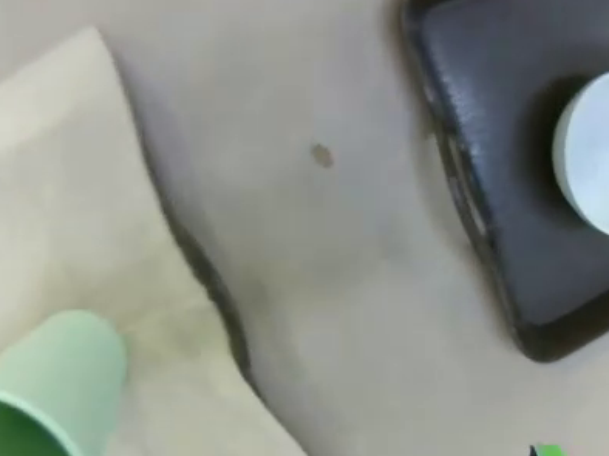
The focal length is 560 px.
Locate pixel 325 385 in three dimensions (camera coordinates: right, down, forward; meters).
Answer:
(0.014, 0.111, 0.386)

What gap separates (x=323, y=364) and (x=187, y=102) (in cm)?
19.9

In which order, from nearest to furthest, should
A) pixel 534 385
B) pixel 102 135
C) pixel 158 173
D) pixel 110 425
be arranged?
pixel 110 425 → pixel 102 135 → pixel 158 173 → pixel 534 385

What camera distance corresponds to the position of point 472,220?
378 millimetres

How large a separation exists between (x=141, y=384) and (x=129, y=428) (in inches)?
1.44

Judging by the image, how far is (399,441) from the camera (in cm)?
39.9

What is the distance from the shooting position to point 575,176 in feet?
1.168

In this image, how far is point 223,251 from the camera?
36.5cm

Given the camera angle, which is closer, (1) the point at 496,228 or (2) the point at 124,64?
(2) the point at 124,64

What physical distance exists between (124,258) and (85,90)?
108 millimetres

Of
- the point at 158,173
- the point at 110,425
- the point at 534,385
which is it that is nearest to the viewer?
the point at 110,425

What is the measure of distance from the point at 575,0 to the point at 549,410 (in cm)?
32.6

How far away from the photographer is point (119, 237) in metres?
0.343

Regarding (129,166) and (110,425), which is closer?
(110,425)

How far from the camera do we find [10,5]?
326mm

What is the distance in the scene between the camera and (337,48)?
0.355 m

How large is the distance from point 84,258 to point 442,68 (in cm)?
26.7

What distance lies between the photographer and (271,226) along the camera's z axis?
1.201ft

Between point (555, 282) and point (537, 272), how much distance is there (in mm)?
19

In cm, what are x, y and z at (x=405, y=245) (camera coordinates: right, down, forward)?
(6.9, 1.1, 37.9)

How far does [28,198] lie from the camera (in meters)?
0.331

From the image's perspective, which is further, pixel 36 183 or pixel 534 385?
pixel 534 385

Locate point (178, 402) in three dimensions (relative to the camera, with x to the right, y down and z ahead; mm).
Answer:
(-87, 118, 364)
